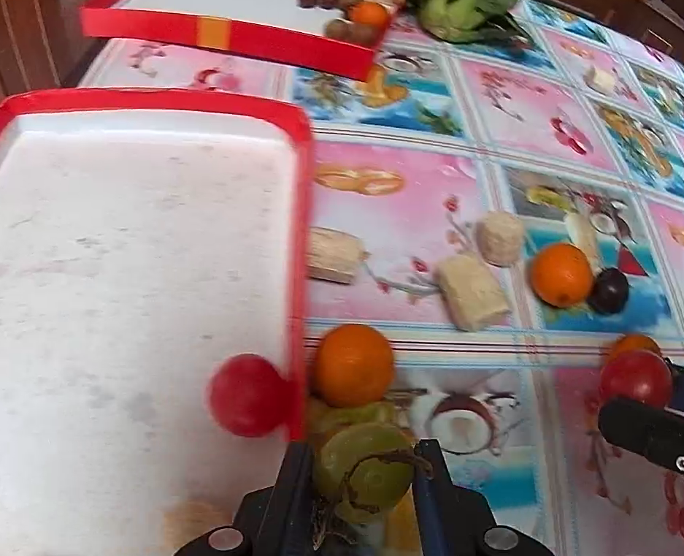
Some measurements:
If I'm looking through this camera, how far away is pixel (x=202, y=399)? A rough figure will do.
Looks like 18 cm.

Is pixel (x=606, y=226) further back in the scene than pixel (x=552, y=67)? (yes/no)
no

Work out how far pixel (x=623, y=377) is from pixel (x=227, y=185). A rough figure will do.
It comes to 21 cm.

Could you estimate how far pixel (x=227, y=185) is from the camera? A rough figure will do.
That's 24 cm.

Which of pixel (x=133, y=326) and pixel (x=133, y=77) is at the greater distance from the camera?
Pixel (x=133, y=77) is further away.

